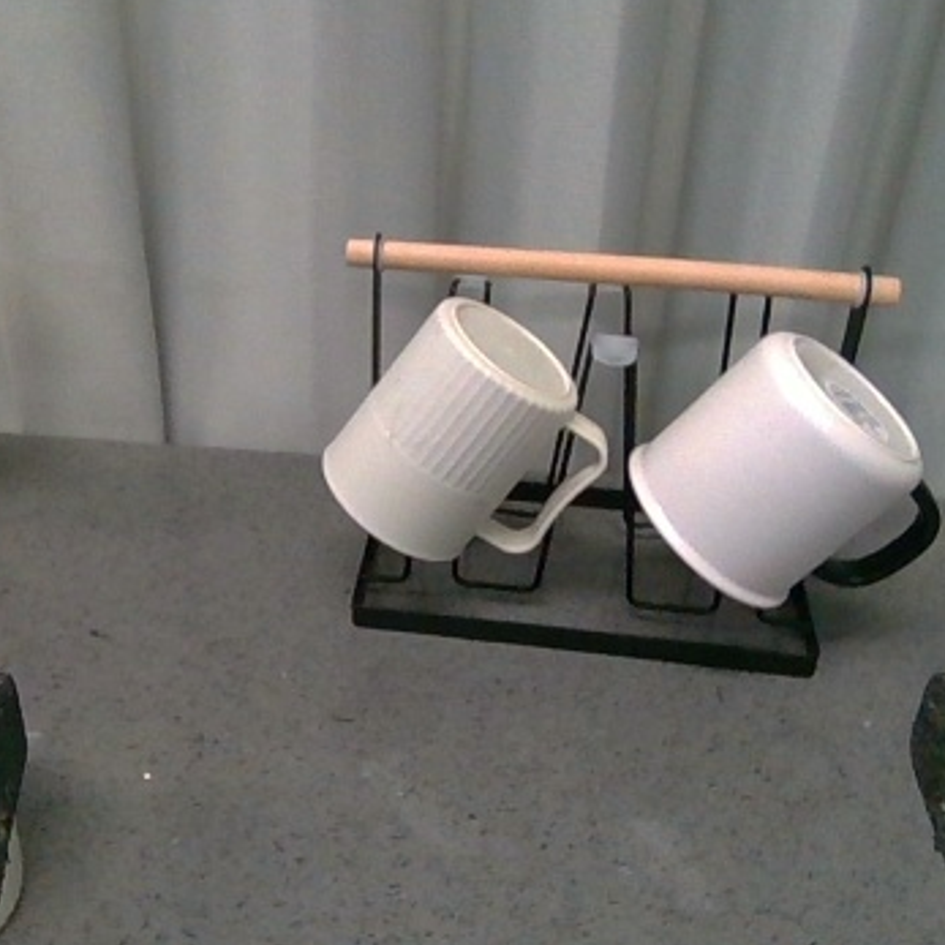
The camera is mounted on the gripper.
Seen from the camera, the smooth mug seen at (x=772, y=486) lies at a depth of forty-four centimetres.
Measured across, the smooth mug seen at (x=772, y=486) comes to eleven centimetres.
